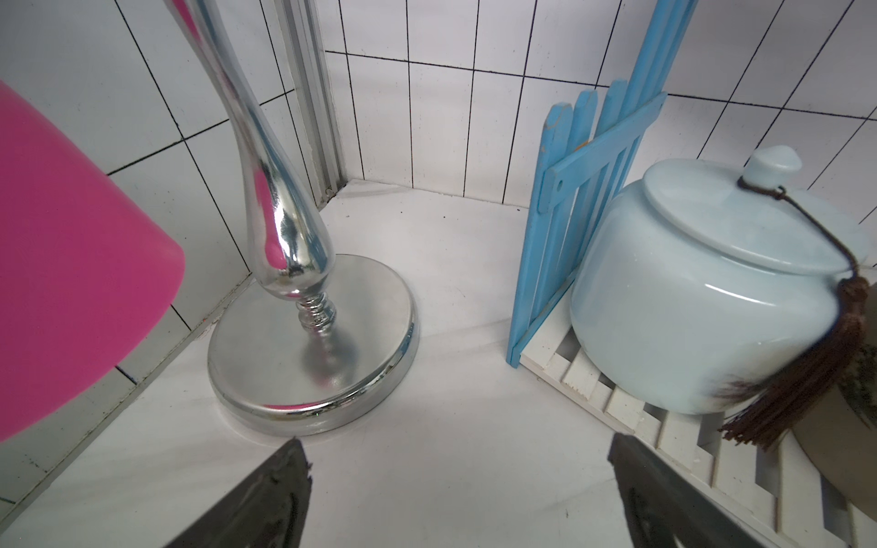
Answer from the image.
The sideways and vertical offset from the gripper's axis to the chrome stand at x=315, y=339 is 9.8 centimetres left and 4.9 centimetres down.
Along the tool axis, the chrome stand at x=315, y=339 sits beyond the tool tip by 11.3 centimetres.
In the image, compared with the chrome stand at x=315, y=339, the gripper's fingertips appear lower.
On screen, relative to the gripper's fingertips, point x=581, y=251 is higher.
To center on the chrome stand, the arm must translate left.
